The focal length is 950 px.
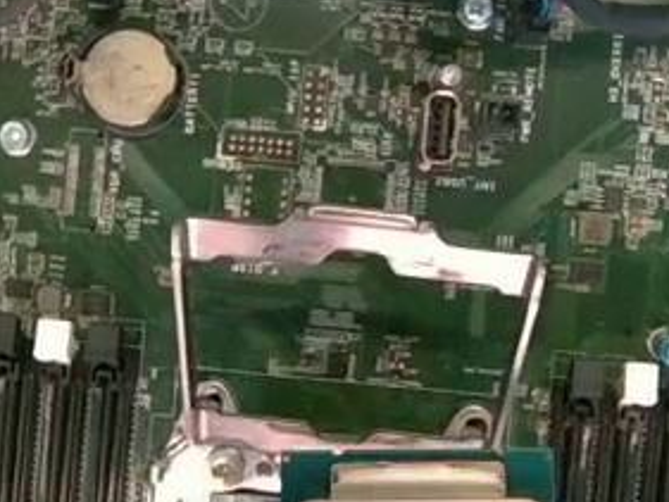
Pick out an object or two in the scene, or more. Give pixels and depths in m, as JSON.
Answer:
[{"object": "cpu cover", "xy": [355, 234], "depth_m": 0.200}]

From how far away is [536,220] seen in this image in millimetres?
198

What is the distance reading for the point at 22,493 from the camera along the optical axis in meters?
0.20

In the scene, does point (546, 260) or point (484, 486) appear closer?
point (484, 486)

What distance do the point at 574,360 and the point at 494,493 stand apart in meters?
0.04

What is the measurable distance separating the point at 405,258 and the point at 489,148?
0.095ft

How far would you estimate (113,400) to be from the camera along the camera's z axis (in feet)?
0.66

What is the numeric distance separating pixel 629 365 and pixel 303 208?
0.241 feet

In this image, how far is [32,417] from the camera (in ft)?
0.66

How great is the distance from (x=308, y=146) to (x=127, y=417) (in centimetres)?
6.8

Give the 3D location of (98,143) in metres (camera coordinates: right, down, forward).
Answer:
(-0.050, -0.023, 0.202)

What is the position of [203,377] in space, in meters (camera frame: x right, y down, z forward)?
(-0.028, 0.027, 0.202)

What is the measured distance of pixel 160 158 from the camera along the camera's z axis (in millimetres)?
201

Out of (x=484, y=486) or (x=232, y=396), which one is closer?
(x=484, y=486)

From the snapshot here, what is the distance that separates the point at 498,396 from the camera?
199mm

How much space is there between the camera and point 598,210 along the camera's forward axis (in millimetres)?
198

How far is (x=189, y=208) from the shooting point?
0.661ft

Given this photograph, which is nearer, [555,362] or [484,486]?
[484,486]
